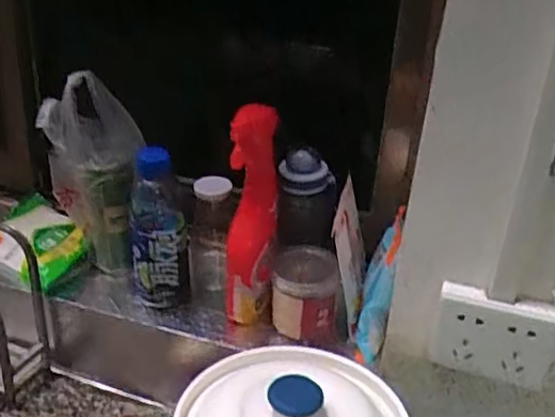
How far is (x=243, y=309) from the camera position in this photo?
769 millimetres

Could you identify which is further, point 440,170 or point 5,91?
point 5,91

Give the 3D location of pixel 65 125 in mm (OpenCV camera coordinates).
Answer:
(-264, -103, 763)

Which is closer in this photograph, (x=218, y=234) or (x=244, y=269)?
(x=244, y=269)

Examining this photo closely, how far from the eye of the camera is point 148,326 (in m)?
0.779

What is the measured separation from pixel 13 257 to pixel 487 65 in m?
0.670

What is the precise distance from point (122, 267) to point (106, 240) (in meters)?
0.046

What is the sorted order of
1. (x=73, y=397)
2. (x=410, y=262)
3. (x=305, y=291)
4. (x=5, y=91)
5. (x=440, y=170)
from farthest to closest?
(x=5, y=91)
(x=73, y=397)
(x=305, y=291)
(x=410, y=262)
(x=440, y=170)

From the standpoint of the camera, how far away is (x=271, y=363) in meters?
0.611

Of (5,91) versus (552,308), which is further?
(5,91)

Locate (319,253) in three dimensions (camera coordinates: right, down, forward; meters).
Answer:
(0.051, 0.055, 0.760)

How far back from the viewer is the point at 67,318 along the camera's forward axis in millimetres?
814

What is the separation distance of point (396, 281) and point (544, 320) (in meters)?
0.145

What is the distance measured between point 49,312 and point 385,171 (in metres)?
0.488

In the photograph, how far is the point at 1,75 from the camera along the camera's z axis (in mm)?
953

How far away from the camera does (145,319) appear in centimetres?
78.4

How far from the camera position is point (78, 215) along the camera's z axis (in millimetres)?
847

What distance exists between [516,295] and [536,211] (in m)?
0.087

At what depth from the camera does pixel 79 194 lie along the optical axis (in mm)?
809

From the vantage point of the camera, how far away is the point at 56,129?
774 mm

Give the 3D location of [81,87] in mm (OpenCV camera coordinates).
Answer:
(-255, -158, 798)

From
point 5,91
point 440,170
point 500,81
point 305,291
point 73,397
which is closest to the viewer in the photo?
point 500,81

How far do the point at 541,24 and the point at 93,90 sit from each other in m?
0.534
